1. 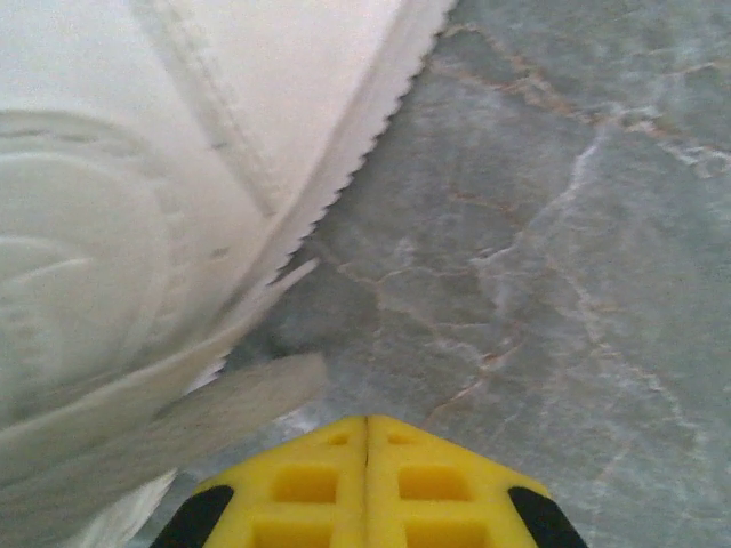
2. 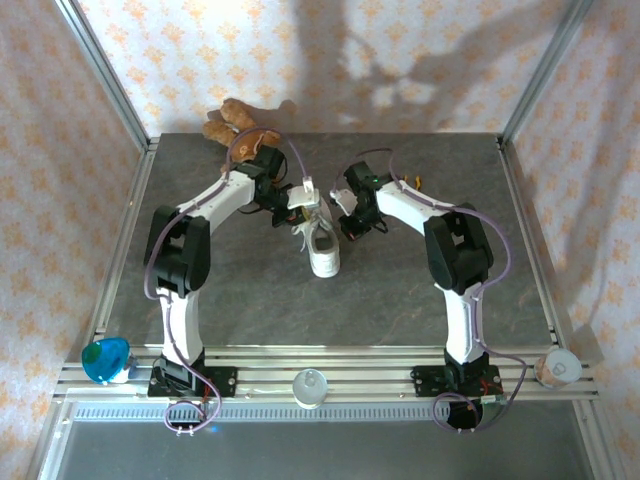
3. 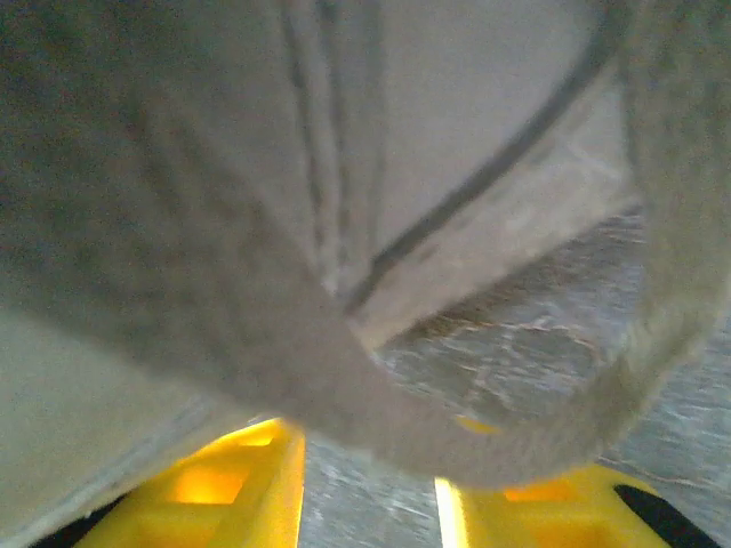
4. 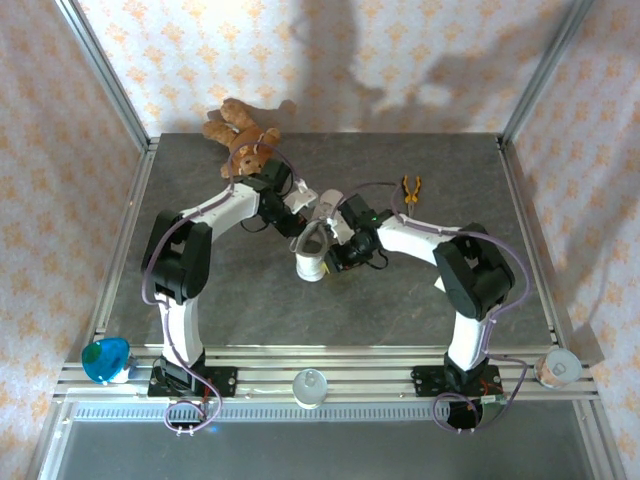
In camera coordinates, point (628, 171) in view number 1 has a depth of 9.5 centimeters.
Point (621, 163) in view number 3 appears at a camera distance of 8.5 centimeters.
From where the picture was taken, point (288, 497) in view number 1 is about 7.4 centimeters away.
